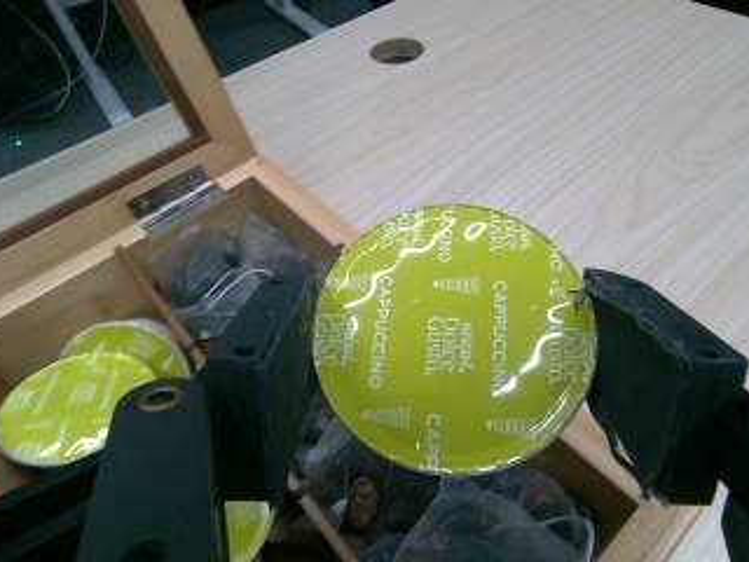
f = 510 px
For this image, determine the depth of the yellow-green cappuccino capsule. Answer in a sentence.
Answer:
Relative to the camera, the yellow-green cappuccino capsule sits at a depth of 0.084 m.
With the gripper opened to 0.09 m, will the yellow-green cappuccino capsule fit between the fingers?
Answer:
yes
